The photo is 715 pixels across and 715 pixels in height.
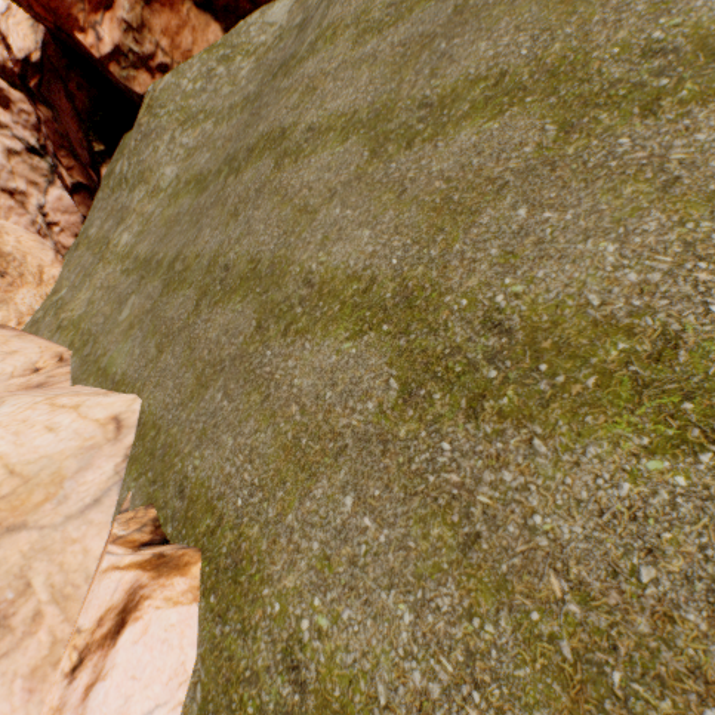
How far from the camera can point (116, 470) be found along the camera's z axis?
7.52 metres

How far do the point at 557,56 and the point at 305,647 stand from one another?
645 cm

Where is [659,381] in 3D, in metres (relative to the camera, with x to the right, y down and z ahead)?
(1.88, 0.15, 3.06)

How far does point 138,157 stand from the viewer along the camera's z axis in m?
21.1

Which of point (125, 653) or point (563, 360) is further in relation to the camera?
point (125, 653)

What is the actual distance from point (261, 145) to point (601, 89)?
25.6 ft

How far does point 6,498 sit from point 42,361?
8348 mm

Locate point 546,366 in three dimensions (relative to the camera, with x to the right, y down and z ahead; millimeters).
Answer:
(1373, 71, 3536)

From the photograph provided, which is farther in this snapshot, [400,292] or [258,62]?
[258,62]

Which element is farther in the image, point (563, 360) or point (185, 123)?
point (185, 123)

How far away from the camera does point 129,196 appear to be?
20361 mm

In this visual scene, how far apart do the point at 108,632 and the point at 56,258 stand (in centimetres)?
2822

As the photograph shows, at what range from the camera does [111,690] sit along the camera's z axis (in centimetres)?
414

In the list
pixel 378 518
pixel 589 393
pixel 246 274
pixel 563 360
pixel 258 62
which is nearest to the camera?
pixel 589 393

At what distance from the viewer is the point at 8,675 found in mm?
5294

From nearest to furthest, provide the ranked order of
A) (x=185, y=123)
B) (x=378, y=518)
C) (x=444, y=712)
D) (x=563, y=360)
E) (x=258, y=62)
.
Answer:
(x=444, y=712) → (x=563, y=360) → (x=378, y=518) → (x=258, y=62) → (x=185, y=123)

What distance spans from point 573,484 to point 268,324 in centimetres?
444

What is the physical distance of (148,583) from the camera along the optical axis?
15.3ft

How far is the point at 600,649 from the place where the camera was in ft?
8.28

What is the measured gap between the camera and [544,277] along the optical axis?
4.00 m

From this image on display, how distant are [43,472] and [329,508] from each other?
6088 millimetres

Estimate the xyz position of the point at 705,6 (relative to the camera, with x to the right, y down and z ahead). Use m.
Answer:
(3.14, -3.18, 4.58)

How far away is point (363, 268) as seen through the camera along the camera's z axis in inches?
225
